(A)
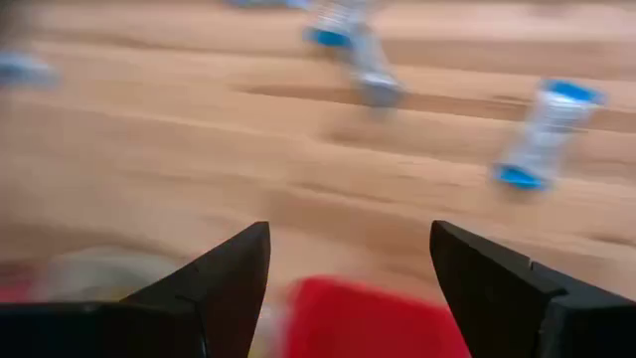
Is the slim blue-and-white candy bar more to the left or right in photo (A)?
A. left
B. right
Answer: B. right
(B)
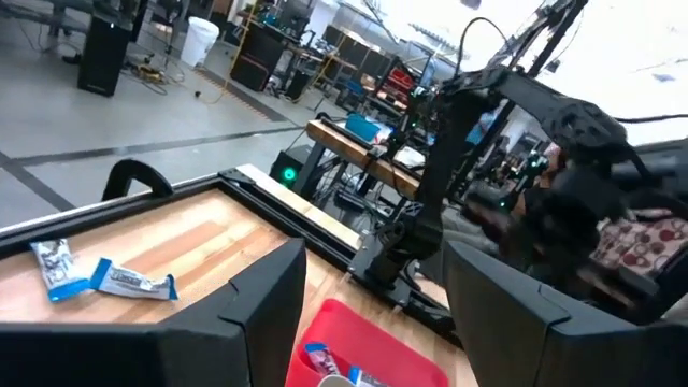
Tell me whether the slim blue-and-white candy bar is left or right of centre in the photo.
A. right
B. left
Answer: B. left
